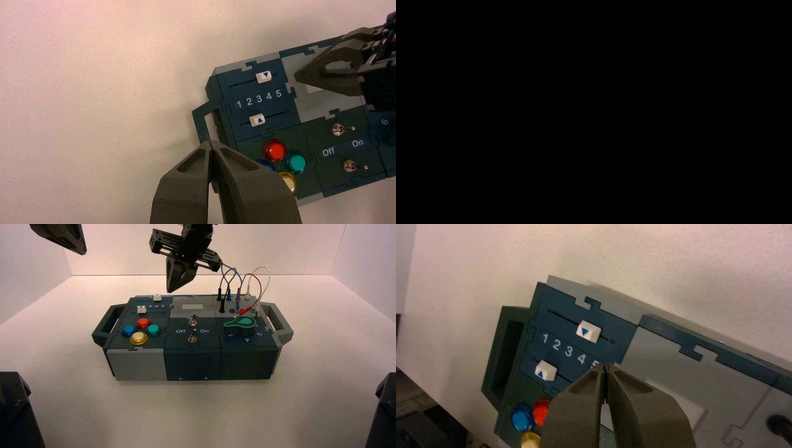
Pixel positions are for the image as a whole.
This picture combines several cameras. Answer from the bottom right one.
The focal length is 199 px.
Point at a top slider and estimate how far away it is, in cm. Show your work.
Position in the image: (588, 331)
Endpoints: (577, 326), (598, 336)
Span in pixels = √((598 − 577)² + (336 − 326)²) = 23 px
Physical span ≈ 2.0 cm
Distance from the camera = focal length × physical span / span in pixels = 199 × 2.0 / 23 = 17.3 cm
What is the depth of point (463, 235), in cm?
35.7
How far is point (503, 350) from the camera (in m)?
0.233
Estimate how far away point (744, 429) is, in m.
0.143
